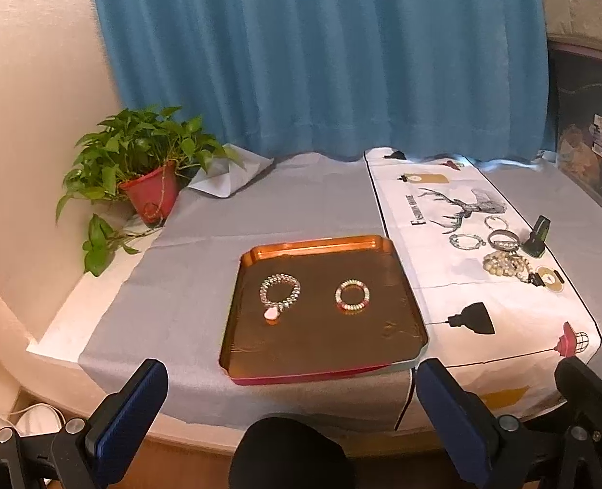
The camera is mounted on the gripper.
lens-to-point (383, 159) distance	0.825 m
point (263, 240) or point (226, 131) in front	Point (263, 240)
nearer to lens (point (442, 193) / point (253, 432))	Point (253, 432)
